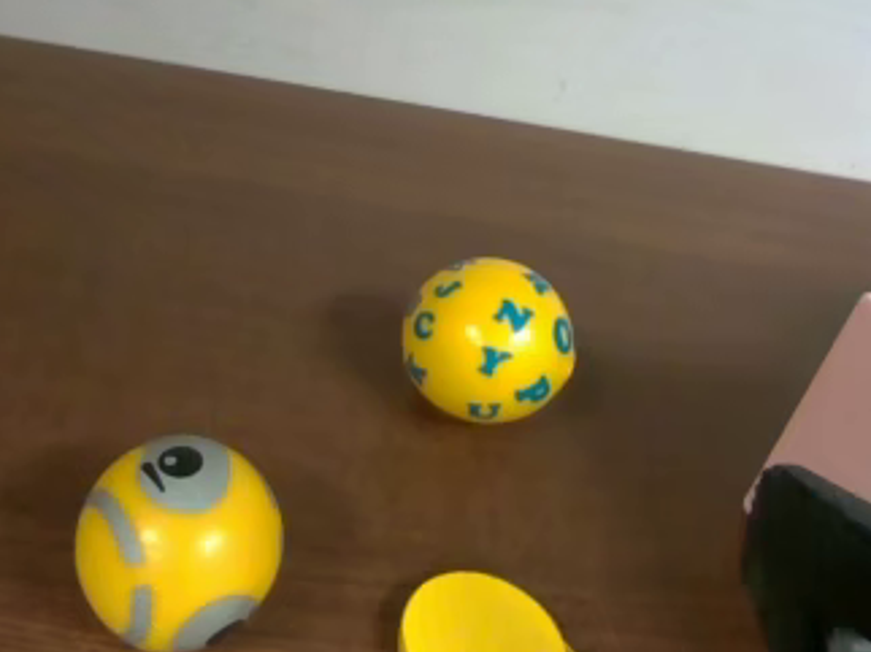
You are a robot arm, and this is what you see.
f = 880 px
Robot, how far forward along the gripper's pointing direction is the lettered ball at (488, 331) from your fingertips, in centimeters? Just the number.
19.6
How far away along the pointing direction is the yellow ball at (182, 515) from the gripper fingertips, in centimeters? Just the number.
9.8
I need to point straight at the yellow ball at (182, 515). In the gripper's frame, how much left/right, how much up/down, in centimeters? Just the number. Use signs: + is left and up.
4.0, -10.0
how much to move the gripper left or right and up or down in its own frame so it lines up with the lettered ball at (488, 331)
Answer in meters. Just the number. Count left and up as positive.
-0.054, -0.108
